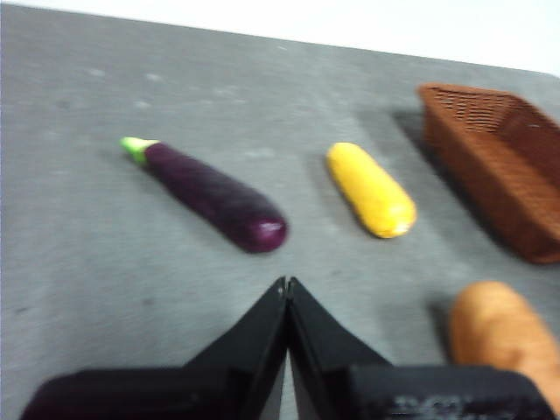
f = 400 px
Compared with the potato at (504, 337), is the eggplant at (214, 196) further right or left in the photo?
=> left
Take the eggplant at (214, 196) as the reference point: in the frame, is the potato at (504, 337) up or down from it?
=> down
